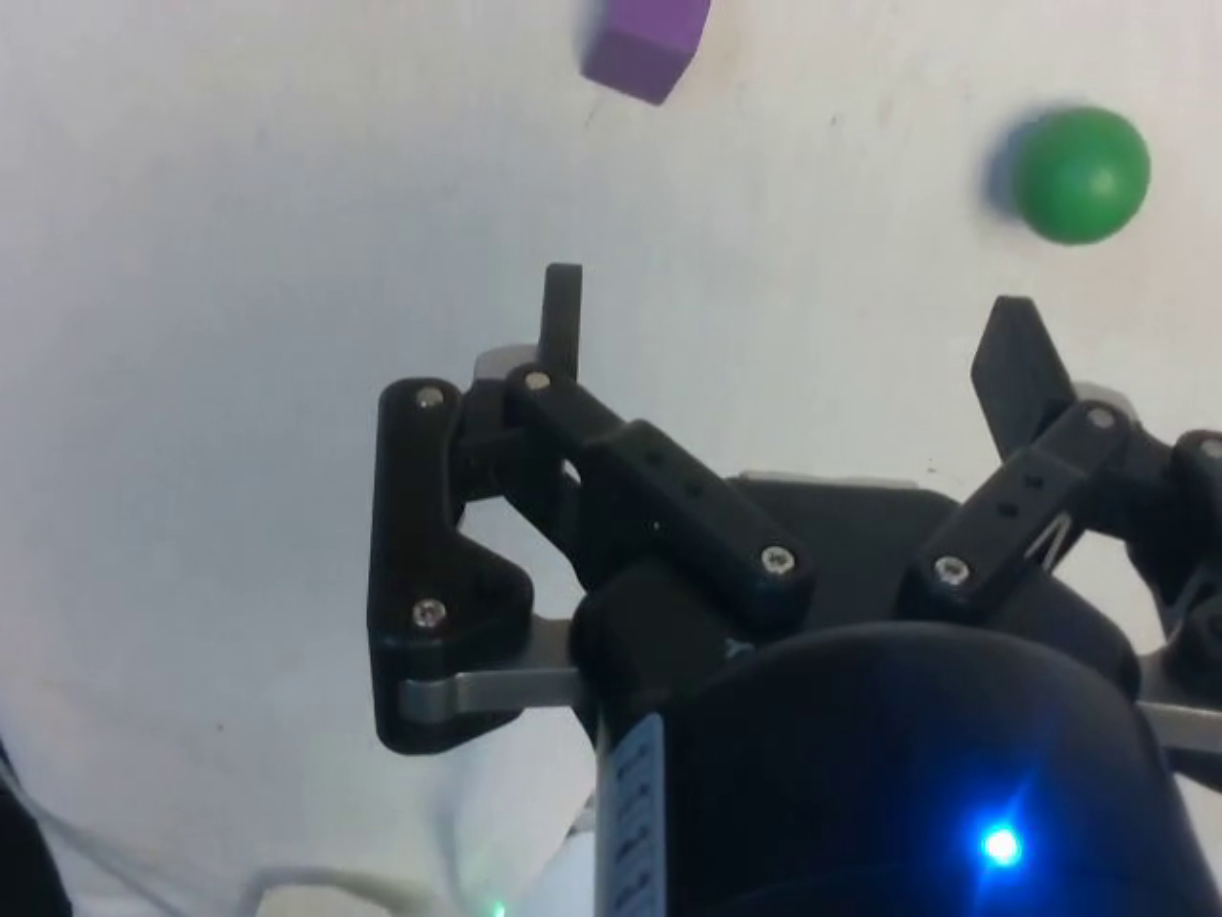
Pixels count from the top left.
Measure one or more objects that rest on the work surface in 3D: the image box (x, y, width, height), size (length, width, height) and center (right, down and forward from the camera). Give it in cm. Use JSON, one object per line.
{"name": "green ball", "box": [1012, 107, 137, 138], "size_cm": [3.8, 3.3, 4.1], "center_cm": [15.0, -9.6, 38.3]}

